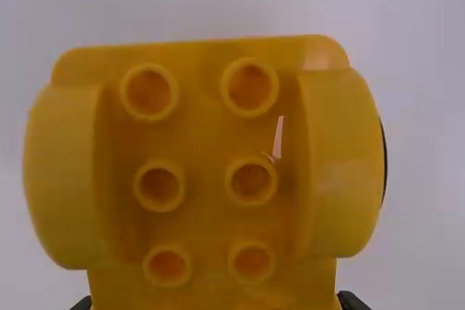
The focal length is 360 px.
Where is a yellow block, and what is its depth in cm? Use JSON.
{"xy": [200, 176], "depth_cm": 6.7}
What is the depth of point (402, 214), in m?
0.168
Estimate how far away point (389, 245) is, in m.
0.176
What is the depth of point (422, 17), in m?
0.135
